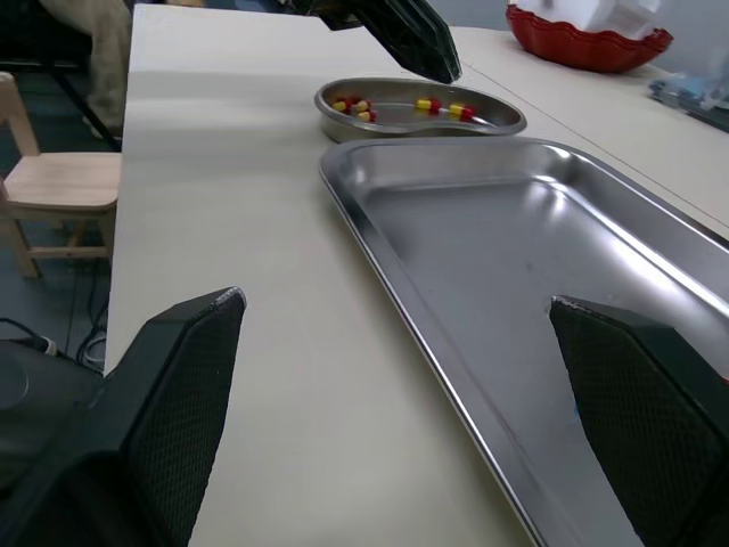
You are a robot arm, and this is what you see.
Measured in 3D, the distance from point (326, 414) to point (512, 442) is 0.065 metres.
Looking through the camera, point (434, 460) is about 0.151 metres away.
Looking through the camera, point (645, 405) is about 0.068 metres away.
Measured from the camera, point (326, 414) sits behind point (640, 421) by 0.091 metres.
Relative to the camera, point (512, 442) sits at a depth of 0.135 metres.
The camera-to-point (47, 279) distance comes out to 1.214 metres.
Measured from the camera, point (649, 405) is 0.066 metres away.
